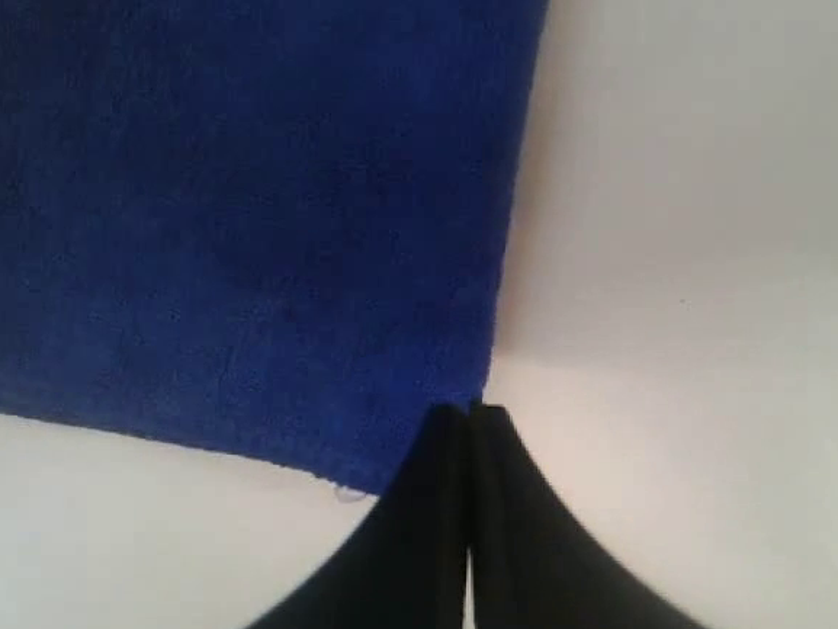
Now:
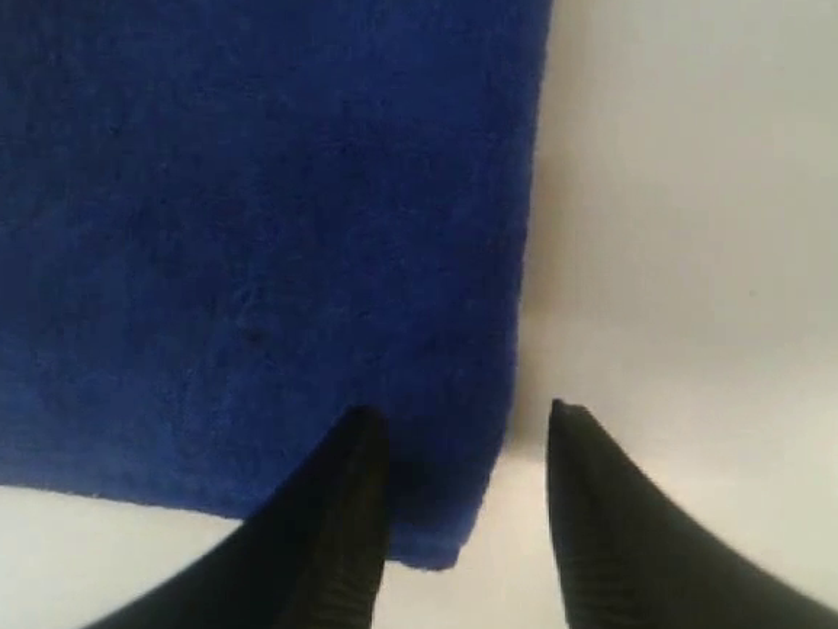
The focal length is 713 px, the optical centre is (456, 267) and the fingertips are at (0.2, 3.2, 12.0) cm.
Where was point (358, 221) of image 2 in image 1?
[376, 227]
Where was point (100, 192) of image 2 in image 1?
[176, 193]
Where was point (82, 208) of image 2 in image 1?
[160, 205]
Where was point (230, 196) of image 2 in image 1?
[276, 202]
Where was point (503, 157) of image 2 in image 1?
[489, 187]
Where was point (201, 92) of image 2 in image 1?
[260, 120]
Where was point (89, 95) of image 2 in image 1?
[172, 117]
